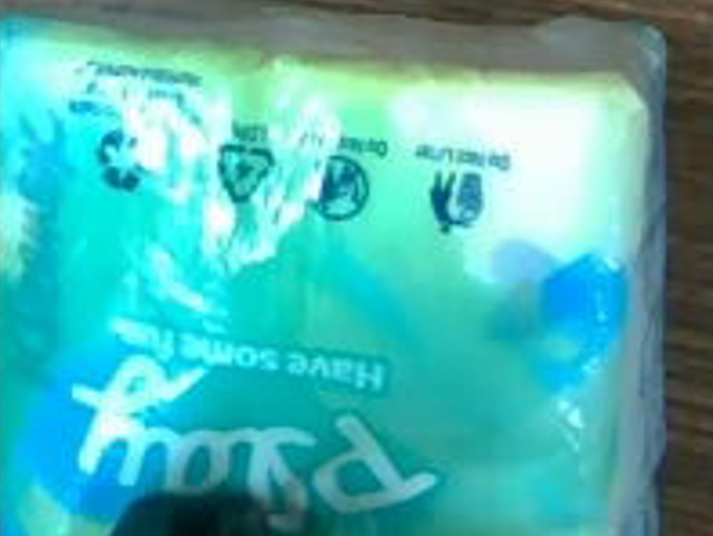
The estimated depth of the point at [551, 454] from the camera is 8.8 centimetres.
From the point at [204, 110] to the point at [345, 114] it is 1.0 centimetres.
In this image, the depth of the point at [305, 222] is roughly 8.5 centimetres.
